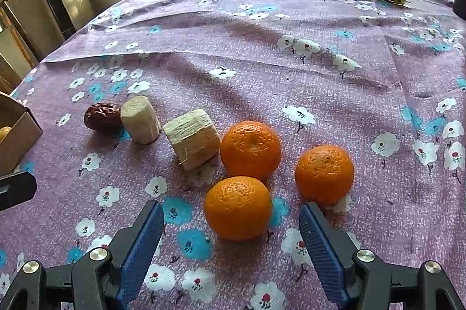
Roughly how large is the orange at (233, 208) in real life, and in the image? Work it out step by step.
Physical span ≈ 3.4 cm
Opposite edges: (203, 208), (271, 208)
Span in pixels = 271 - 203 = 68 px
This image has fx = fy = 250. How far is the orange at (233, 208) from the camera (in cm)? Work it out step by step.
Depth = focal length * physical span / span in pixels = 250 * 3.4 / 68 = 12.5 cm
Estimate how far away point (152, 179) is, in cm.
16.9
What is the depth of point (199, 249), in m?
0.132
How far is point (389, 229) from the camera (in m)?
0.116
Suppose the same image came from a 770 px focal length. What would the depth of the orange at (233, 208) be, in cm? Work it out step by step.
Depth = focal length * physical span / span in pixels = 770 * 3.4 / 68 = 38.5 cm
